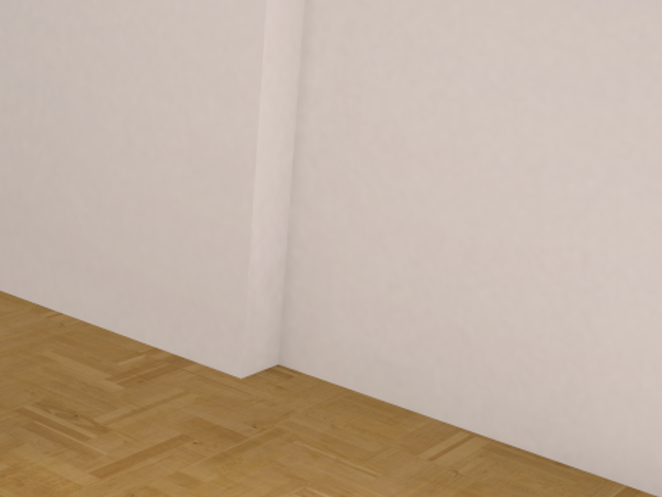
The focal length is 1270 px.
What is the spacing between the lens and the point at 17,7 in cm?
412

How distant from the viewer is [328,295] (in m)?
3.81

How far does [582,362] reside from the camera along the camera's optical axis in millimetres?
3384

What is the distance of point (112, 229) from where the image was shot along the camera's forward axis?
13.2ft

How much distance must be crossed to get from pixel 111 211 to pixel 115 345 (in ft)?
1.38

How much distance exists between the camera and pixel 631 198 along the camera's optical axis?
323 cm

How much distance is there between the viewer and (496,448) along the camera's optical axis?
352 centimetres

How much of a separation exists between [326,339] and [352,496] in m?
0.76

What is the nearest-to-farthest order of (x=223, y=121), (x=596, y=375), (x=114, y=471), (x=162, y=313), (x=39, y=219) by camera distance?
(x=114, y=471)
(x=596, y=375)
(x=223, y=121)
(x=162, y=313)
(x=39, y=219)

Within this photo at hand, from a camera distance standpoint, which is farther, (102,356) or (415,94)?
(102,356)

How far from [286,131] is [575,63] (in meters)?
0.90

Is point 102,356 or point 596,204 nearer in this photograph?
point 596,204

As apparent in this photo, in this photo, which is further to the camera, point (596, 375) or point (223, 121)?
point (223, 121)

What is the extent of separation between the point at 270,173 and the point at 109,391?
2.55ft

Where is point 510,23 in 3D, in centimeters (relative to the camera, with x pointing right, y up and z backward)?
(46, 58, -332)

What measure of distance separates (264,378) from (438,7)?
47.8 inches

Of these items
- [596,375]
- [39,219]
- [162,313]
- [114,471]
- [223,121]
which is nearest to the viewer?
[114,471]

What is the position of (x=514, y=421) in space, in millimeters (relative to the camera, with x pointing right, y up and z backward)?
(484, -456, -3528)

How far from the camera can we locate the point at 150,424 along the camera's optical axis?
135 inches

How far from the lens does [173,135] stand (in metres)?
3.82

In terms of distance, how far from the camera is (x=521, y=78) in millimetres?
3333

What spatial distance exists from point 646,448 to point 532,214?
0.64 metres

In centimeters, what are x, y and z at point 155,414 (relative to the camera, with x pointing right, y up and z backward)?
(-48, -45, -351)
